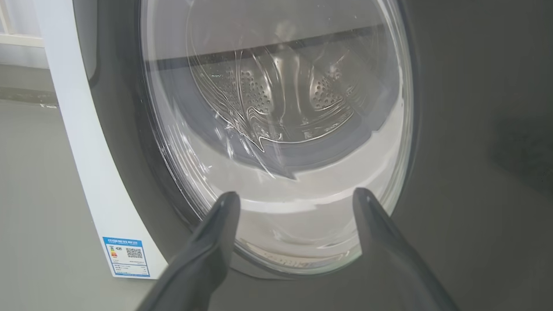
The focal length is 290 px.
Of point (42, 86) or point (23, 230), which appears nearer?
point (23, 230)

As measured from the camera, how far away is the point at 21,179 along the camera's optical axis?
2.650ft

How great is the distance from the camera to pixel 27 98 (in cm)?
119.6

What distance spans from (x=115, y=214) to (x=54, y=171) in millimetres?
513

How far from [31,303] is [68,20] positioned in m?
0.500

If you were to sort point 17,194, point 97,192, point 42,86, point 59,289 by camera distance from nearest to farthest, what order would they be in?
point 97,192, point 59,289, point 17,194, point 42,86

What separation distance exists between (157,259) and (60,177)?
488mm

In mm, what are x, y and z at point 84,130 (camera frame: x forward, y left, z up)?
(406, 257, 34)

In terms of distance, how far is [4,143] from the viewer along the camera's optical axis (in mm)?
936

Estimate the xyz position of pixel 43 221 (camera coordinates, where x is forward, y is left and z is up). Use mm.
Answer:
(697, 529, -149)

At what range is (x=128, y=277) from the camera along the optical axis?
574 mm

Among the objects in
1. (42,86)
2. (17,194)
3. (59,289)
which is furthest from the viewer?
(42,86)

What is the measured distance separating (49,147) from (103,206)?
63.9cm

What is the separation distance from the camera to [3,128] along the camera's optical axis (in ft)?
3.307

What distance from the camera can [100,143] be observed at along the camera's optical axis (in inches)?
16.42

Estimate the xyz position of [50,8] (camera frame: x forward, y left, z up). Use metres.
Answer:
(0.321, 0.246, 0.160)

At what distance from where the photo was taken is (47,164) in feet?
2.853

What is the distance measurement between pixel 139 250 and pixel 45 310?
0.631ft

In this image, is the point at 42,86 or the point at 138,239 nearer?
the point at 138,239

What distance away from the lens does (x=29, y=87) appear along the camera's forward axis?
118.0 cm

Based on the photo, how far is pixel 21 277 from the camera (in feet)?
1.887

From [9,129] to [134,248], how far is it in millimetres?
837
